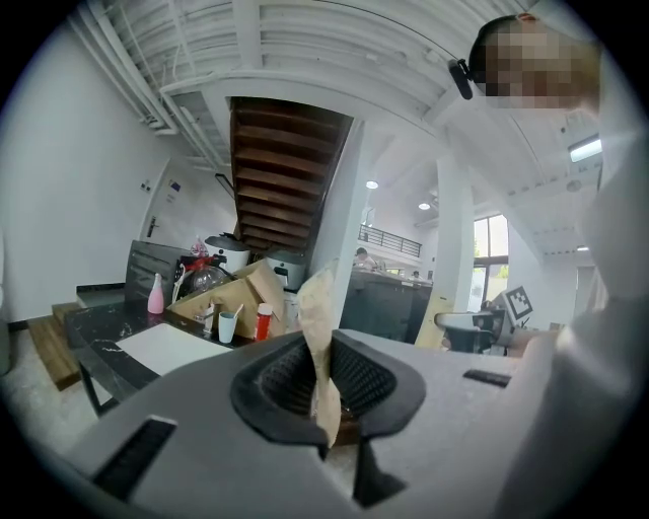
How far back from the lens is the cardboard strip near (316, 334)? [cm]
8.8 centimetres, roughly.

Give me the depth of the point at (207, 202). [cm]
Roughly 294.8 centimetres from the viewpoint.

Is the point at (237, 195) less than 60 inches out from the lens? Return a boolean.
false

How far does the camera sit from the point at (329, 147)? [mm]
About 1550 millimetres.

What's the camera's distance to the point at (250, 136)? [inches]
The camera is 54.9 inches from the point at (250, 136).

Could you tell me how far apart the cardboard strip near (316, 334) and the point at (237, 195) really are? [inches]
roughly 100.5 inches

